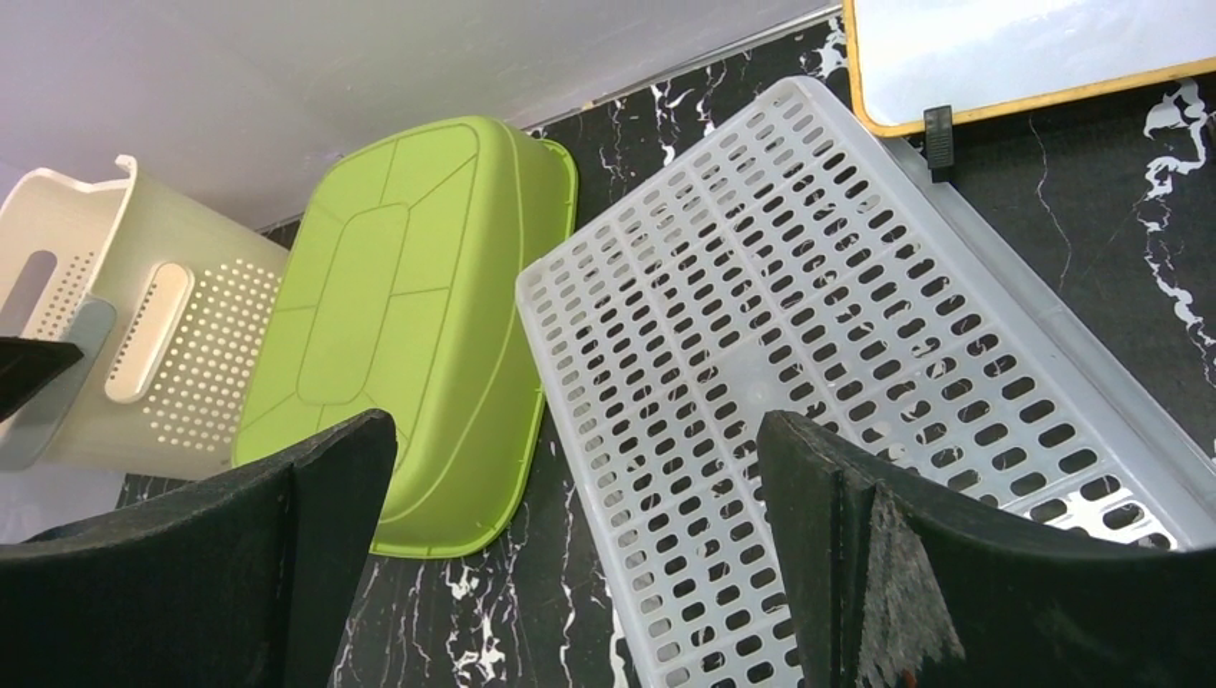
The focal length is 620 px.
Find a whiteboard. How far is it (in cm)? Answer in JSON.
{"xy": [994, 58], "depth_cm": 31.2}
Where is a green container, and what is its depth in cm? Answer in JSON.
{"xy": [440, 208], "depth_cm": 45.3}
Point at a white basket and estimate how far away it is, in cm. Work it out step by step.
Pixel: (112, 242)
Opposite edges: (131, 471), (146, 176)
Size in pixels = √((146 − 131)² + (471 − 176)²) = 295 px
Physical size ≈ 25.3 cm
Depth = focal length × physical size / size in pixels = 620 × 25.3 / 295 = 53.2 cm
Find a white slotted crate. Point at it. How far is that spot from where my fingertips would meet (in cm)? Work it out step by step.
Where the fingertips would meet: pixel (574, 422), depth ≈ 14.9 cm
White slotted crate: pixel (775, 285), depth ≈ 27.1 cm
Forward = object depth − fingertip depth = 27.1 − 14.9 = 12.2 cm
Right of the fingertips ≈ 8.1 cm
Down from the fingertips ≈ -4.5 cm
Distance = √(forward² + right² + down²) = √(12.2² + 8.1² + (-4.5)²) = 15.3 cm
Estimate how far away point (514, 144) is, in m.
0.460
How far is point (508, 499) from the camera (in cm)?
42.9
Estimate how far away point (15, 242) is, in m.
0.655
